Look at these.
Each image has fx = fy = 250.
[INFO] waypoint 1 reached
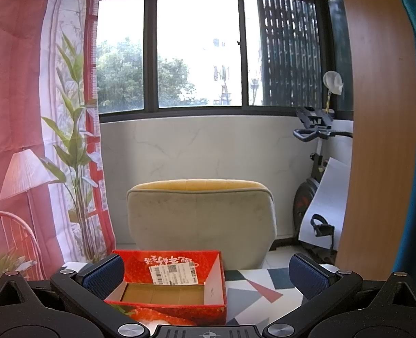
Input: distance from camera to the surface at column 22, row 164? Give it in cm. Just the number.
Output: 60.4
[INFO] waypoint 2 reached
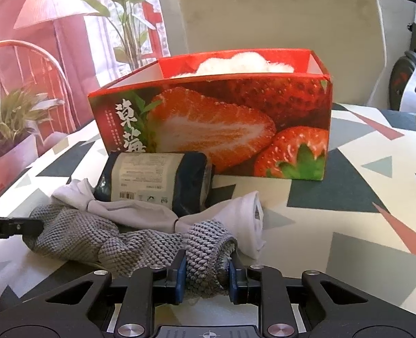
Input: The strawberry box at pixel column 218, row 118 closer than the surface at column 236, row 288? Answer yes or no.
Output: no
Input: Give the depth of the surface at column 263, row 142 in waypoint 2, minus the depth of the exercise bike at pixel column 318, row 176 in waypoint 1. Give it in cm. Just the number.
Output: -127.8
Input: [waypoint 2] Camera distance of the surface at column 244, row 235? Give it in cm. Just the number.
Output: 19.0
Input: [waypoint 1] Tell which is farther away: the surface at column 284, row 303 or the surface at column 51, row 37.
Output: surface at column 51, row 37
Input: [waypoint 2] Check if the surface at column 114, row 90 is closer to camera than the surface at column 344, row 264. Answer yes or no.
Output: no
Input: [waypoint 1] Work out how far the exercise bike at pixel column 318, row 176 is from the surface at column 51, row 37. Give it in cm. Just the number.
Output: 161.7
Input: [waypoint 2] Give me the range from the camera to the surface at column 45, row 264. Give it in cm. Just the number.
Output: 23.1
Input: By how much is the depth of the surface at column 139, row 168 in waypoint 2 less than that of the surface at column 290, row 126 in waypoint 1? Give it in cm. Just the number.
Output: 162.7
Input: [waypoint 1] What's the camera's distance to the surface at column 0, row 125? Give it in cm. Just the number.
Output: 51.2
